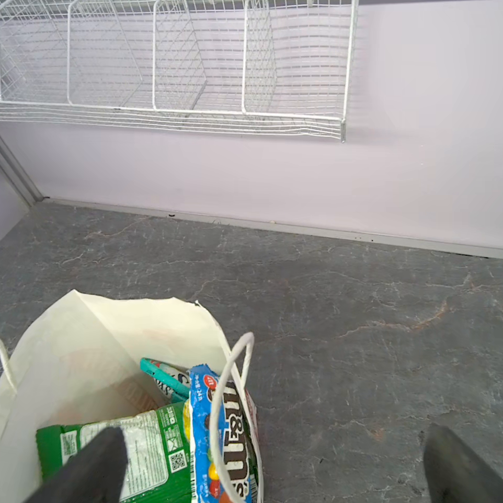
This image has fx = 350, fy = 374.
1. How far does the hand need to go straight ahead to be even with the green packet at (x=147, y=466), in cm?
It's 10.8 cm.
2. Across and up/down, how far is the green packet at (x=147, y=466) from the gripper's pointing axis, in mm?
It's 95 mm to the left and 174 mm down.
